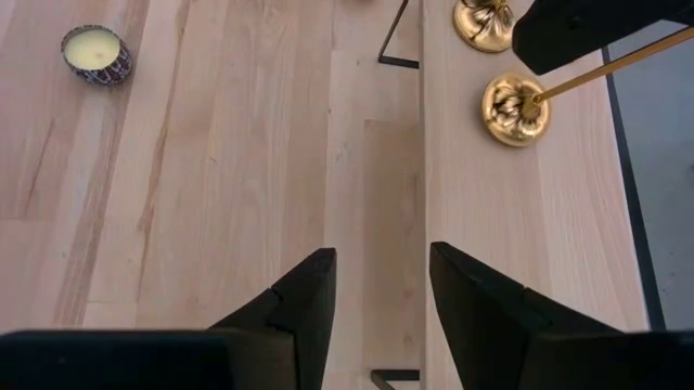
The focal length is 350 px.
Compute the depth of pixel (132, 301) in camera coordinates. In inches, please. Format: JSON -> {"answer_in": 14.0}
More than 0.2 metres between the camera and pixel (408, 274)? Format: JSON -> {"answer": true}
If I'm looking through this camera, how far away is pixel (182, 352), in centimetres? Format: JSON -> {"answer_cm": 3.5}
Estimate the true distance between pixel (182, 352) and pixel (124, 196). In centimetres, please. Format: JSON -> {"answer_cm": 41.5}
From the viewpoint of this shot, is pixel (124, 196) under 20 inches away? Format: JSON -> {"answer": true}
